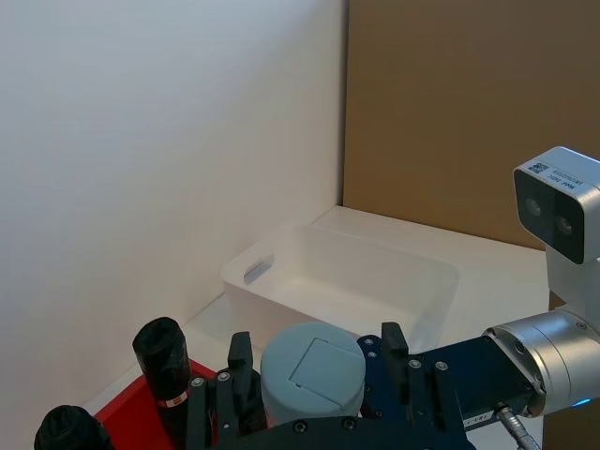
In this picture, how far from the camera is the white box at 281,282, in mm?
The depth is 658 mm.
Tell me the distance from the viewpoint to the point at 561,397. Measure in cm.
Its depth is about 21.6 cm.
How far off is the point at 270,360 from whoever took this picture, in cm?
17.8 cm from the camera.
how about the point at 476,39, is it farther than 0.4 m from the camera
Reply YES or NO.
YES
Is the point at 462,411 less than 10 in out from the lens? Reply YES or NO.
YES
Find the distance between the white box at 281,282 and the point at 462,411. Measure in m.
Roughly 0.469 m in a straight line.
